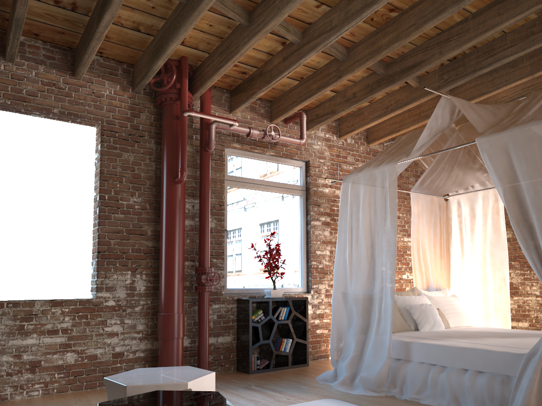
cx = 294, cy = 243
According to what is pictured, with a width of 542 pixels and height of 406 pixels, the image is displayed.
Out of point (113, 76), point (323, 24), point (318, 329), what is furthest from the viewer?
point (318, 329)

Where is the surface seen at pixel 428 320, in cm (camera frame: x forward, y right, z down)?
(485, 140, 80)

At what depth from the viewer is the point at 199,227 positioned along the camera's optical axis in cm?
513

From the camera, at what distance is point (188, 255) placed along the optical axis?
206 inches

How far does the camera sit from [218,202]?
18.1 ft

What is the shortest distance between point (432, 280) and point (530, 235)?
236cm

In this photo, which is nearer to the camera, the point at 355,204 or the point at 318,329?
the point at 355,204

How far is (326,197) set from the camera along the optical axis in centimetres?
650

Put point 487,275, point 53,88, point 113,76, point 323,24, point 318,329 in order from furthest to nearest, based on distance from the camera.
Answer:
point 318,329 → point 487,275 → point 113,76 → point 53,88 → point 323,24

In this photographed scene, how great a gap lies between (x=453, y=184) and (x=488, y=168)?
207cm

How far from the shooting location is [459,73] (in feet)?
16.9

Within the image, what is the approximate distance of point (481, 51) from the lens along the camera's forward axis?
4.93 meters

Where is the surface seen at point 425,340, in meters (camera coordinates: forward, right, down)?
(4.17, 1.18, 0.87)

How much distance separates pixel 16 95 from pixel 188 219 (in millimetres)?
2002

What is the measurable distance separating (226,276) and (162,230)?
1059 millimetres

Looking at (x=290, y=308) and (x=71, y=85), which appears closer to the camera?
(x=71, y=85)

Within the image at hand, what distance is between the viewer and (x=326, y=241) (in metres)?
6.44

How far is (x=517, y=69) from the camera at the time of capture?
5208mm

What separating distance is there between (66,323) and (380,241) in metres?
3.09

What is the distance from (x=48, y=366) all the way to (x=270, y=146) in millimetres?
3523

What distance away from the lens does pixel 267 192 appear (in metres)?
6.03

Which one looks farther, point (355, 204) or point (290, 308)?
point (290, 308)

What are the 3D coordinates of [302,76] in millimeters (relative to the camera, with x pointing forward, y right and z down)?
(5424, 87, -1942)
